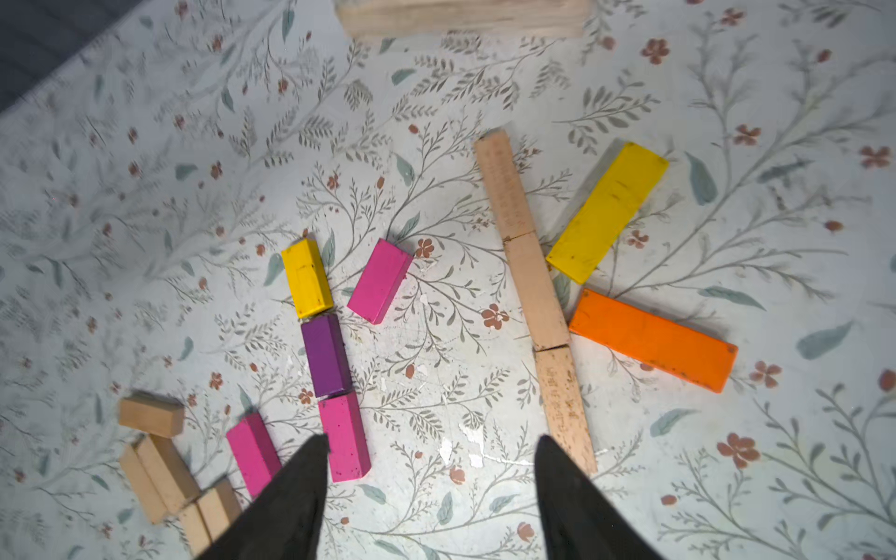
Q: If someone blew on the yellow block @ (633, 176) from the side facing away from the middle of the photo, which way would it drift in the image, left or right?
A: left
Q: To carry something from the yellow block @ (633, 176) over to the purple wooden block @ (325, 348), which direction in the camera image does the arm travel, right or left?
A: left
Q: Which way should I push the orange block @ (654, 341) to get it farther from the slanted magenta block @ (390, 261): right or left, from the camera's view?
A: right
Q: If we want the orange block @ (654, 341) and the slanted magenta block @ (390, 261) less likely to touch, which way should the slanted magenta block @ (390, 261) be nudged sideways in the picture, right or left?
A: left
